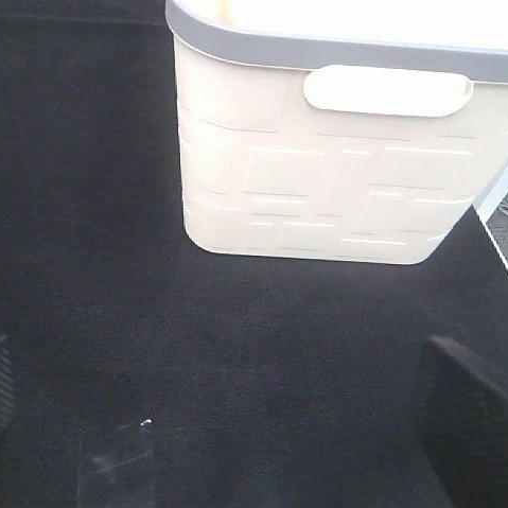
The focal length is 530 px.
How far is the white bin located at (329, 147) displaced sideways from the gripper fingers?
right: 7.5cm
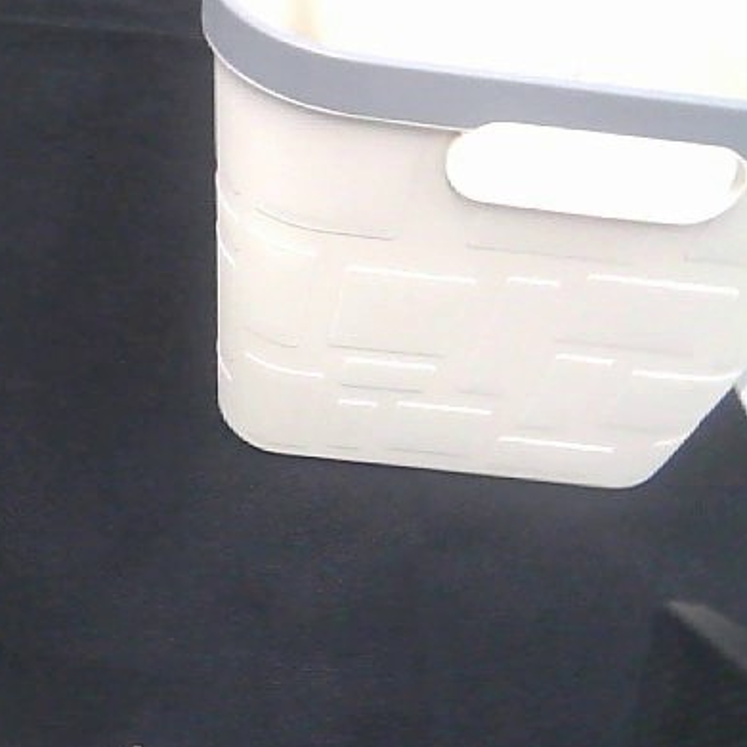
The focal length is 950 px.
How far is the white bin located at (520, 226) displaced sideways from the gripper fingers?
right: 8.2cm
